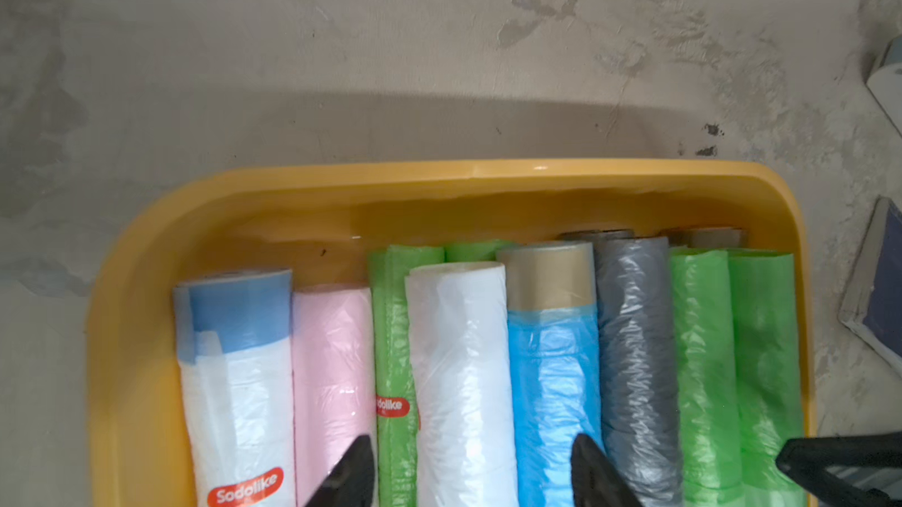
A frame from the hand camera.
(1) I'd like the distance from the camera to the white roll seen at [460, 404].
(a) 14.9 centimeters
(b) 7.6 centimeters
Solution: a
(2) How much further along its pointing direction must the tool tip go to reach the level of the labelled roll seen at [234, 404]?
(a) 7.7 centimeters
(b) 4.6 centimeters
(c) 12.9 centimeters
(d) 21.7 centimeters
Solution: b
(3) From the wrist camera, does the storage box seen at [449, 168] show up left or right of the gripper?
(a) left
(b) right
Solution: a
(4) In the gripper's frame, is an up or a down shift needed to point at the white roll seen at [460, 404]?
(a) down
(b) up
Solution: a
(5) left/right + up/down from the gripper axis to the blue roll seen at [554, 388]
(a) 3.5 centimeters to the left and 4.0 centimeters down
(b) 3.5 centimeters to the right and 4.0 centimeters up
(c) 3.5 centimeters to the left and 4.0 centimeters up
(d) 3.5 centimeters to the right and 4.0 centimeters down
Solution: d
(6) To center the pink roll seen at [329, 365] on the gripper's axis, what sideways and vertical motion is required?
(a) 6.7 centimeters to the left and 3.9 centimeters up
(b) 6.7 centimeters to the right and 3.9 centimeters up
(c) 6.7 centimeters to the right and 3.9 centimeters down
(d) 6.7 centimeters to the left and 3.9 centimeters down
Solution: d
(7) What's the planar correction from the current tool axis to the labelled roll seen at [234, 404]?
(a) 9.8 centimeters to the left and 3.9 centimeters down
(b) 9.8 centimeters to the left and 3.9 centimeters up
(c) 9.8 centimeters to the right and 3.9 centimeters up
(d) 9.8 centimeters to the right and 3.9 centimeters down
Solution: a
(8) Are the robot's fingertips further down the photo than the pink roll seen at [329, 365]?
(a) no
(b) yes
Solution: b
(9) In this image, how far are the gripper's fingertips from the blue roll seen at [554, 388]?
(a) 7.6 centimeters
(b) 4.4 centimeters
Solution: a
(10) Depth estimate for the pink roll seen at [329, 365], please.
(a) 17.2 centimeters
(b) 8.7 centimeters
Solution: a
